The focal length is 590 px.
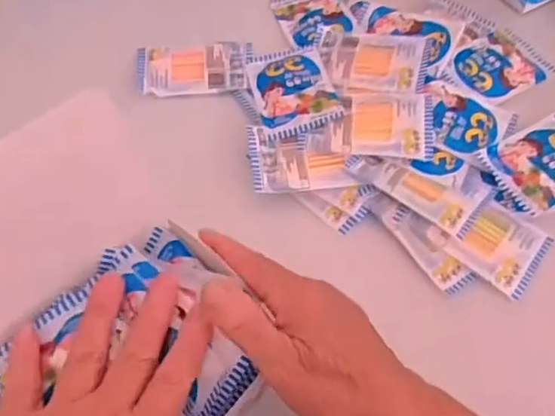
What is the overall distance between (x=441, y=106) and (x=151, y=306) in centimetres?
28.7

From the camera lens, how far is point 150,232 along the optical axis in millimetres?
360

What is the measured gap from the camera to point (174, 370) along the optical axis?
29.7cm

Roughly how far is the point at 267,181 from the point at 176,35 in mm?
341

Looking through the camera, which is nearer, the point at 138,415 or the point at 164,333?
the point at 138,415

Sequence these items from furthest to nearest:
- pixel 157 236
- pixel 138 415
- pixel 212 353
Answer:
pixel 157 236, pixel 212 353, pixel 138 415

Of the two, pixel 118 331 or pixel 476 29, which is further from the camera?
pixel 476 29

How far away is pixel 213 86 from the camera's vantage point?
51.2 cm

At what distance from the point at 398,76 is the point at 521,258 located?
0.177m

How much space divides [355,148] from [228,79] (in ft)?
0.446

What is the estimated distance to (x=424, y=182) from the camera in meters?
0.438

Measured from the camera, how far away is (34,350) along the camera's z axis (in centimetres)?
31.5

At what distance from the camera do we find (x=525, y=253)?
42.1cm

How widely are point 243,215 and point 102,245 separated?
0.420 feet

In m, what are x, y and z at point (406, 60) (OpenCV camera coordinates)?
(0.108, -0.124, 0.497)

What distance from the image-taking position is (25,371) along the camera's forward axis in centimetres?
30.6

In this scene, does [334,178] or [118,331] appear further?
[334,178]

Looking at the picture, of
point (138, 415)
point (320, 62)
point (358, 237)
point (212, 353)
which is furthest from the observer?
point (320, 62)

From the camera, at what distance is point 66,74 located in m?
0.650

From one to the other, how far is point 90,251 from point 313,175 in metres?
0.179

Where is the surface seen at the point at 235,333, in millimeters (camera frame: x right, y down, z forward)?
(-21, 62, 295)

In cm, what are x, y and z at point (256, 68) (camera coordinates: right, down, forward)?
(-1.9, -12.2, 51.7)

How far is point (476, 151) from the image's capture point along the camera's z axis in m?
0.455
